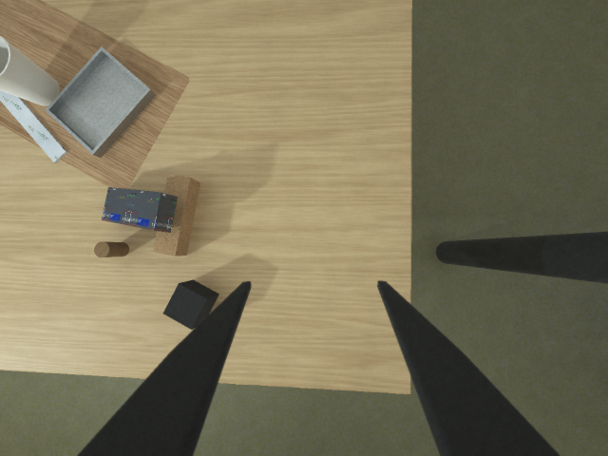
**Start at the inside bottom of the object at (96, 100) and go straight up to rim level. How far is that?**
1.4 centimeters

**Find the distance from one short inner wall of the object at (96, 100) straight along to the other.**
14.6 centimeters

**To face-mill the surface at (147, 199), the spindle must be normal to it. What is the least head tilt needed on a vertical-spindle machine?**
23 deg

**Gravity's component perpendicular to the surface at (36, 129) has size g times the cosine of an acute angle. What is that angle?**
0 deg

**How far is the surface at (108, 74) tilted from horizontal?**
0 deg

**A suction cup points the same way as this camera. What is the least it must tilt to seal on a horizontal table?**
6 deg

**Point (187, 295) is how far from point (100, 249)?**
16.8 centimeters

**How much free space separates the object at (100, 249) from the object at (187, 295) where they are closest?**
13.0 centimeters

